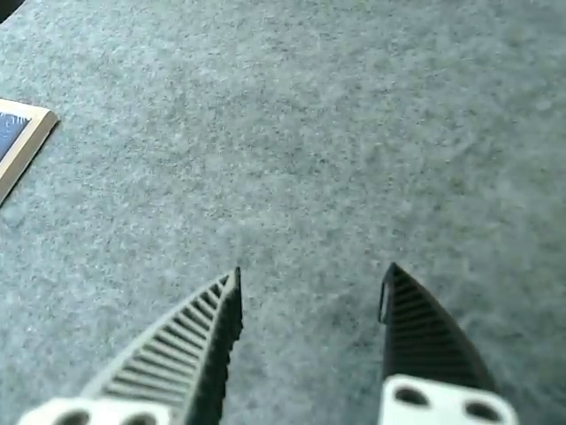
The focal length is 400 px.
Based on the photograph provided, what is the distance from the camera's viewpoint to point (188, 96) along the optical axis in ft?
0.69

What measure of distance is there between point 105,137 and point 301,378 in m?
0.15

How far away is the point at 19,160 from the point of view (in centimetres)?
20.5

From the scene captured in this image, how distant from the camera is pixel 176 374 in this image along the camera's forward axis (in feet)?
0.27

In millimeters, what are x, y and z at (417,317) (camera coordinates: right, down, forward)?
(33, 25, 98)

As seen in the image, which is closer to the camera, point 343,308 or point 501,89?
point 343,308

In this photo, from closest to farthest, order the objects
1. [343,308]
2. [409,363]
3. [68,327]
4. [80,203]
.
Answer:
[409,363] < [343,308] < [68,327] < [80,203]

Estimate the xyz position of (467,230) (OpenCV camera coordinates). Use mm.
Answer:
(69, 6, 150)

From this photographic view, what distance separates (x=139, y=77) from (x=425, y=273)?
0.597 ft

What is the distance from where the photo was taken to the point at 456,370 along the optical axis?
0.264 feet

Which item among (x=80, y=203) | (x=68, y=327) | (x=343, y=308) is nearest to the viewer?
(x=343, y=308)

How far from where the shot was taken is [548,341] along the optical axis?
0.13 meters

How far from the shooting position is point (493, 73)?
17.5 cm

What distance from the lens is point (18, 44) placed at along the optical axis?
0.26 meters

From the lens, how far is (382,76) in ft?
0.62

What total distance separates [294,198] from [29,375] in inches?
5.17

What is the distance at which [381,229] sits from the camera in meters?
0.16

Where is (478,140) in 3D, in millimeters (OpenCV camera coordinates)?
(80, -30, 164)

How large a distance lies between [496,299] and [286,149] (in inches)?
4.05

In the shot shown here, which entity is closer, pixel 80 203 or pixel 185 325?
pixel 185 325

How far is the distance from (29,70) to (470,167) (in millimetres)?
258

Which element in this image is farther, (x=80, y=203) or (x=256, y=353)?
(x=80, y=203)

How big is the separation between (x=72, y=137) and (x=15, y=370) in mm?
117
